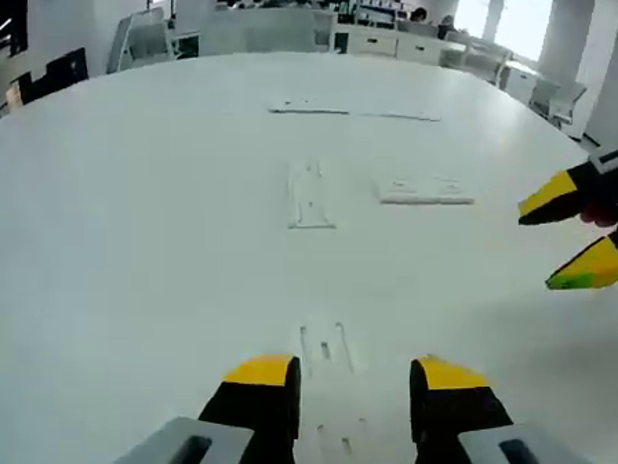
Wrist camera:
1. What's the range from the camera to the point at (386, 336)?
Close to 17 cm.
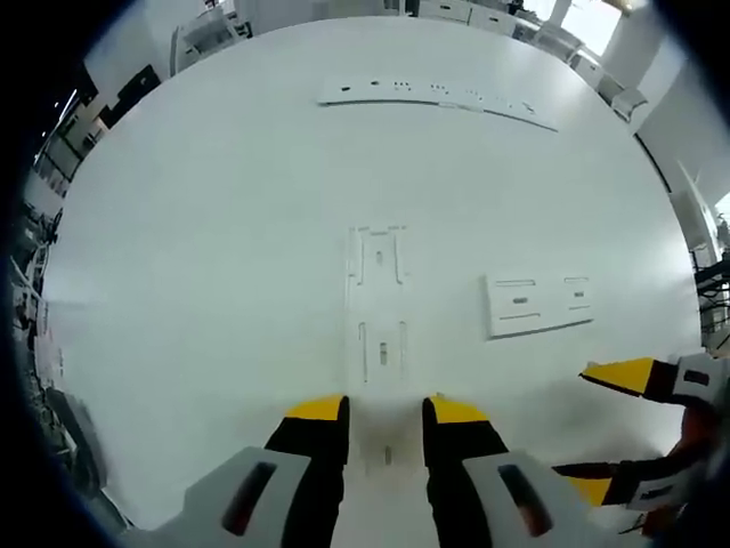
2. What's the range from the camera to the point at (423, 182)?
Close to 16 cm.
